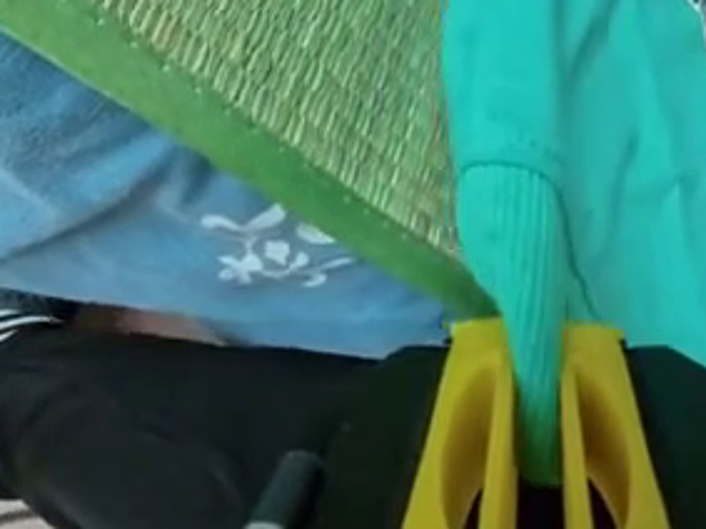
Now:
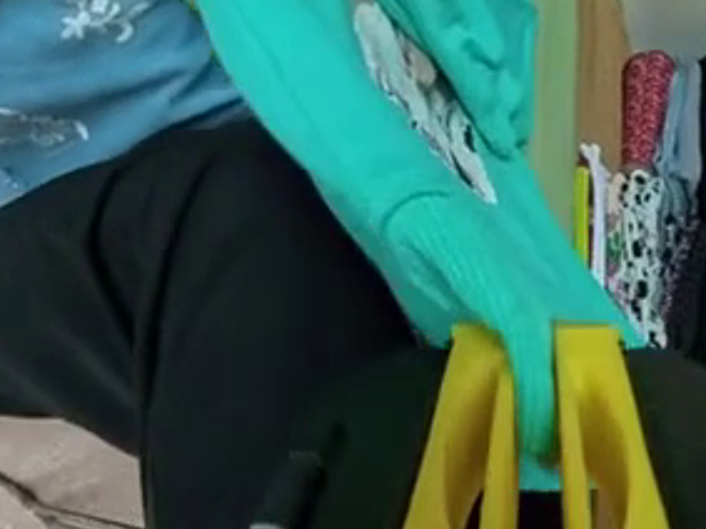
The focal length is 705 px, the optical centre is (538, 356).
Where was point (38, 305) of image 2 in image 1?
[174, 527]
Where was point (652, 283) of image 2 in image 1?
out of view
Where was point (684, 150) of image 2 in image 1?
out of view
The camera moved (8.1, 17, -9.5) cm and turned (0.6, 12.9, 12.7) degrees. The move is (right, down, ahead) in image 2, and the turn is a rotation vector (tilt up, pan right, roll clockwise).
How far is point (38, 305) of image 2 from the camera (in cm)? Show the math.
In image 1: (174, 527)
Lens distortion: too large to triangulate
Depth by eye ≈ 37.6 cm
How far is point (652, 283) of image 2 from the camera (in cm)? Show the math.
In image 1: out of view, so can't triangulate
Depth by eye ≈ 118.0 cm
